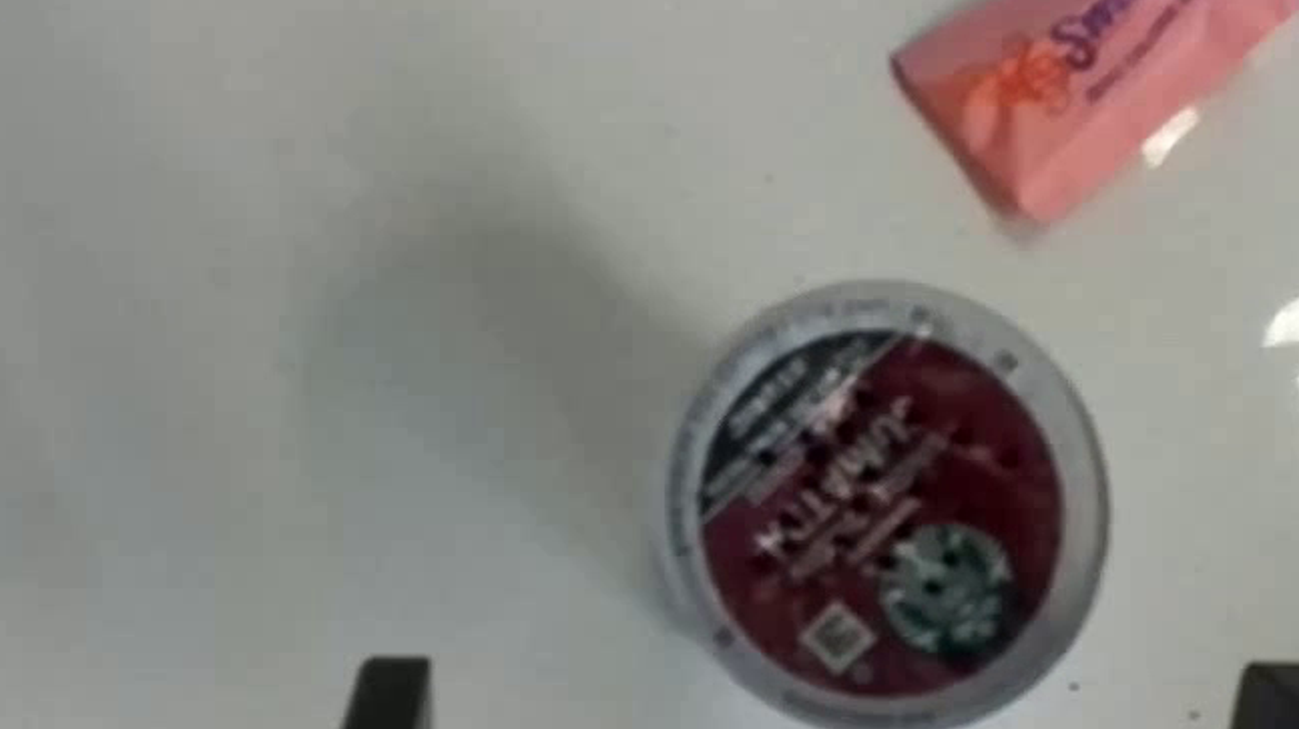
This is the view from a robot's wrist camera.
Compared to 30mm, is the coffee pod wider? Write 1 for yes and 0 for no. 1
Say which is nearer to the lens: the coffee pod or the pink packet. the coffee pod
